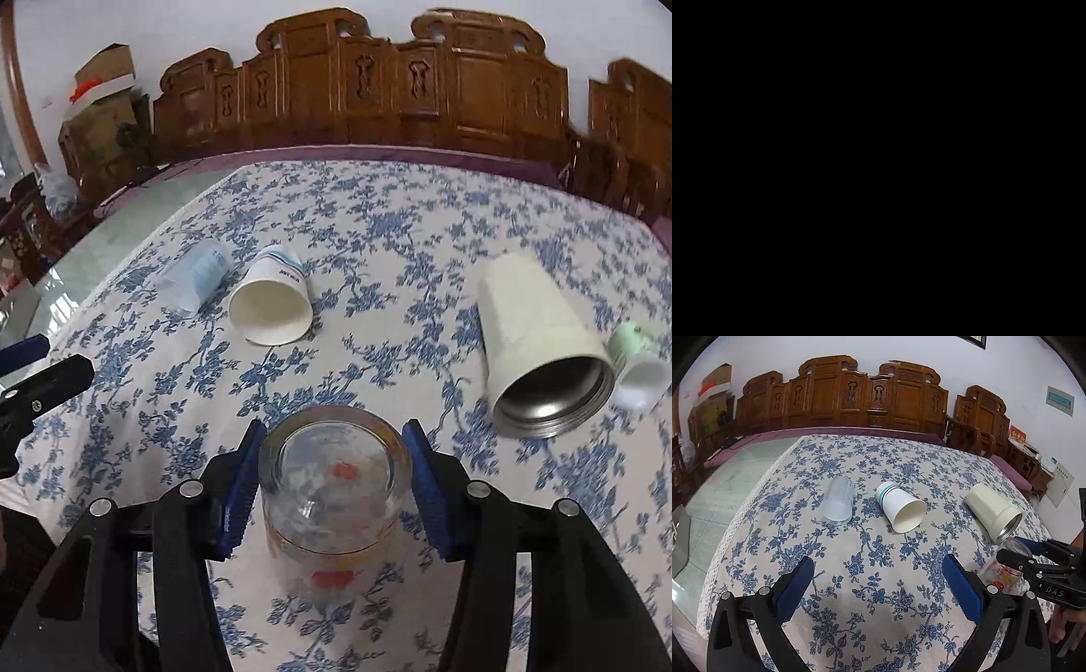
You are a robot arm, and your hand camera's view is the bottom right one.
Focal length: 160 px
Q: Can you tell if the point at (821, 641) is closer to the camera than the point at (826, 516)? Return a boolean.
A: true
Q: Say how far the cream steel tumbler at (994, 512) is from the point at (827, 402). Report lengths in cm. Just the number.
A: 138.3
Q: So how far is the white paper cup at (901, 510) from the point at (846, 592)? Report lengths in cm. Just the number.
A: 14.9
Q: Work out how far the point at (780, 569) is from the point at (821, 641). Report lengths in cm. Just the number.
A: 12.6
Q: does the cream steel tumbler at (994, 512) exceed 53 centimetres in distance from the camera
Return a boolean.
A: false
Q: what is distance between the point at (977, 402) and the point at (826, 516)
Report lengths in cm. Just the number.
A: 163.7
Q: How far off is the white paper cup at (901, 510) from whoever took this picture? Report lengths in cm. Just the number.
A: 24.8
